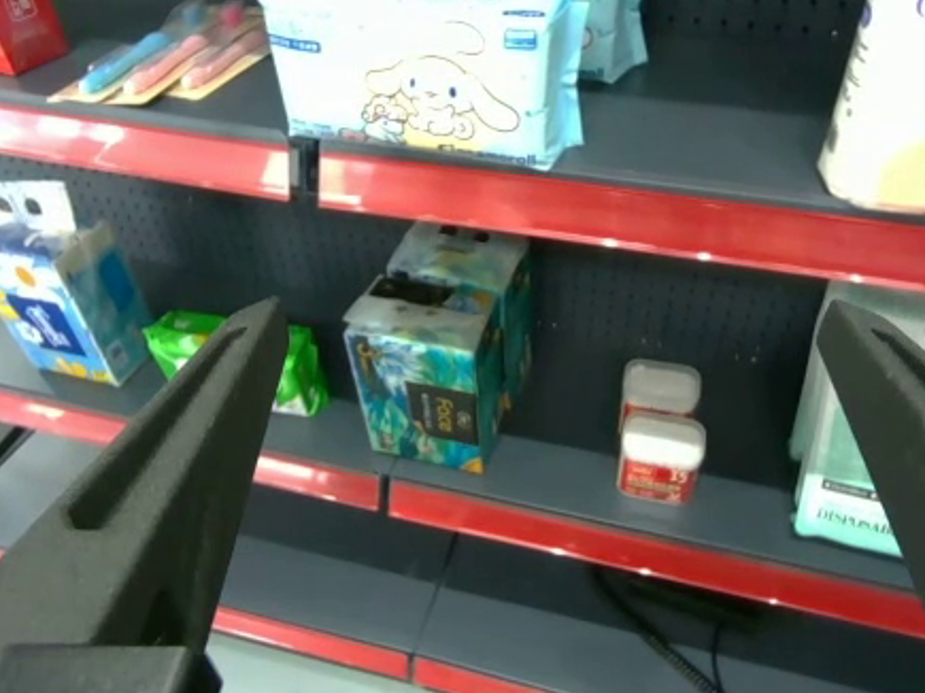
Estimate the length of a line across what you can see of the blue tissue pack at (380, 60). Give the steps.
Physical size ≈ 20.5 cm
Edges: (272, 52), (575, 77)
Size in pixels = √((575 − 272)² + (77 − 52)²) = 304 px
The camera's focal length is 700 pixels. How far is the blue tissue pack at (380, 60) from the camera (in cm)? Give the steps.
Distance from the camera = focal length × physical size ÷ size in pixels = 700 × 20.5 ÷ 304 = 47.2 cm
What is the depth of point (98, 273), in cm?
78.5
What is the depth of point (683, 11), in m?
0.64
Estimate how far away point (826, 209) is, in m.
0.44
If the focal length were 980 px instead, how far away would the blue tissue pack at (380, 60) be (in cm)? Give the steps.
Distance from the camera = focal length × physical size ÷ size in pixels = 980 × 20.5 ÷ 304 = 66.1 cm
